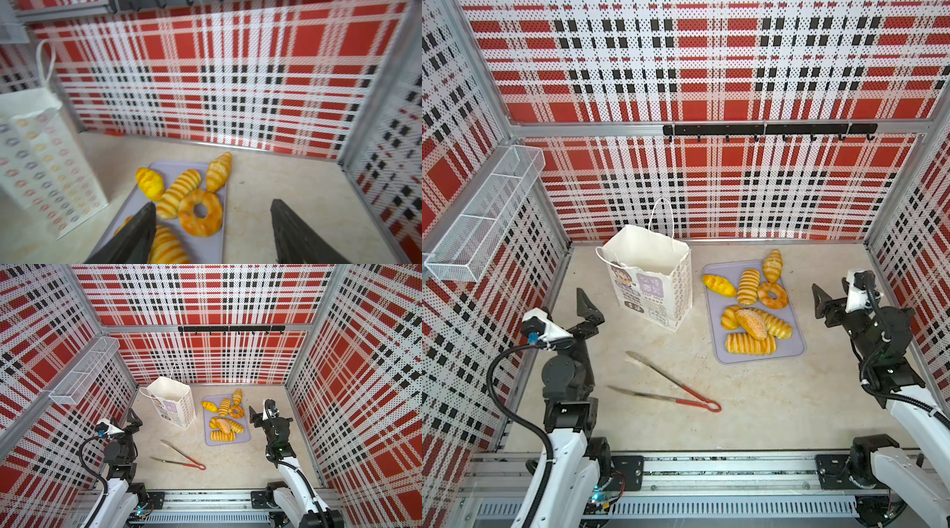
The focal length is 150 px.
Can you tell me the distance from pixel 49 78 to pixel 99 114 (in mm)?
230

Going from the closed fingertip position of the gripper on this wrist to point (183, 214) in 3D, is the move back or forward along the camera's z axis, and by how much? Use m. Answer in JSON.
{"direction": "forward", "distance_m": 0.227}

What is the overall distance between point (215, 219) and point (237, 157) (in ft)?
0.776

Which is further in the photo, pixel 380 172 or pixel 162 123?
pixel 162 123

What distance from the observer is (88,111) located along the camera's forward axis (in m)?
0.737

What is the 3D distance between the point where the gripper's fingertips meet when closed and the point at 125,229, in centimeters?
4.8

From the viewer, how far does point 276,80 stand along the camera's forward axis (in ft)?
1.555

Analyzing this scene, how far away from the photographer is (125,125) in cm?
73.9

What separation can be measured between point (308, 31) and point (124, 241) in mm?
522

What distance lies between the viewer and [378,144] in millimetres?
412

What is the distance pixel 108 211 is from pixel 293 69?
0.639 m

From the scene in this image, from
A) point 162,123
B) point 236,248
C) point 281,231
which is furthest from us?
point 162,123

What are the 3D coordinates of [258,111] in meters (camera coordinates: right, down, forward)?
(0.164, -0.060, 0.542)

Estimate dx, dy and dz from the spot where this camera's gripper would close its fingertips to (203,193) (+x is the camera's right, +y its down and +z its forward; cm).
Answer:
(-2.4, 10.2, 27.8)

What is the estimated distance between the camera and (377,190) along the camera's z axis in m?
0.402

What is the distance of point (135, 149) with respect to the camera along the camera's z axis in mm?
603

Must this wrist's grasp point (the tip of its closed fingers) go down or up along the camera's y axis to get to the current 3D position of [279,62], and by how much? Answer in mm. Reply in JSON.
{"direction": "up", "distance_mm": 238}

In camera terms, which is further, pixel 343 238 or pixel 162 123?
pixel 162 123

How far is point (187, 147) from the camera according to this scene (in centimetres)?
59.3

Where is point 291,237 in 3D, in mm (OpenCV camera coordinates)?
(36, 47, 68)

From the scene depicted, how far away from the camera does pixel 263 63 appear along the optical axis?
0.457 m

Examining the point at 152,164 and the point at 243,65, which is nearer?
the point at 243,65

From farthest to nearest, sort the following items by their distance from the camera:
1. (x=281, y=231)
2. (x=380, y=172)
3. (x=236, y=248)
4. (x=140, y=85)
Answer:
1. (x=140, y=85)
2. (x=380, y=172)
3. (x=236, y=248)
4. (x=281, y=231)

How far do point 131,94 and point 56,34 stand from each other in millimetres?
326

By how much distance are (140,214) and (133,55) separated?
0.605 m

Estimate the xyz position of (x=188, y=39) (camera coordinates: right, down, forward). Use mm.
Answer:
(-80, -269, 472)

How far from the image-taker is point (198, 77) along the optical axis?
532mm
